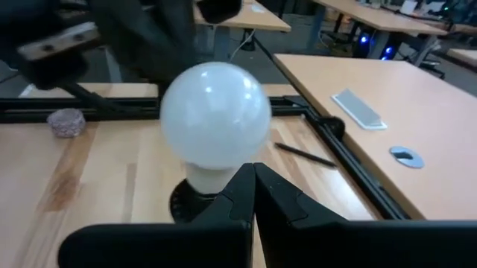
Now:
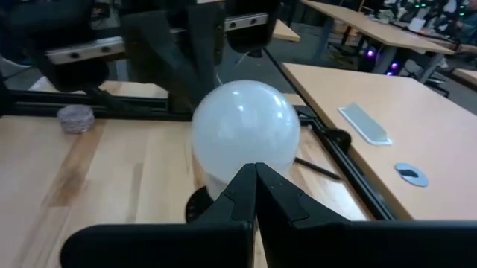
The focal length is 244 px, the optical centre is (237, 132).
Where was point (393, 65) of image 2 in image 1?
[387, 49]
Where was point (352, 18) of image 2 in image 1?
[342, 5]
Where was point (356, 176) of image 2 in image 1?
[351, 163]
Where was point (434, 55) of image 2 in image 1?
[428, 37]
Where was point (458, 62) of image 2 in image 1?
[452, 43]
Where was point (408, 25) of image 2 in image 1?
[400, 8]
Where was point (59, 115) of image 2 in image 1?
[49, 120]
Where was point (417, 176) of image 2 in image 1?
[411, 157]
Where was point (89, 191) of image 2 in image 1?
[84, 194]
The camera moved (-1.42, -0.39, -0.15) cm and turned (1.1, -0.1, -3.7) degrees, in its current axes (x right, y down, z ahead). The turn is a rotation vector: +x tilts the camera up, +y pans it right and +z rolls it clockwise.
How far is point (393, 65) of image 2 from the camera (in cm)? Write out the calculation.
In image 1: (387, 49)
Lens distortion: small
Without the rotation = (387, 49) rotated by (-1.1, 0.1, 3.7) degrees = (392, 64)
Disparity in x = 392 - 393 = -1 px, too small to triangulate
Depth ≈ 278.0 cm
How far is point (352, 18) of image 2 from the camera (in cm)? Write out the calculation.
In image 1: (342, 5)
Lens distortion: small
Without the rotation = (342, 5) rotated by (-1.1, 0.1, 3.7) degrees = (349, 18)
Disparity in x = 349 - 352 = -3 px, too small to triangulate
Depth ≈ 265.1 cm
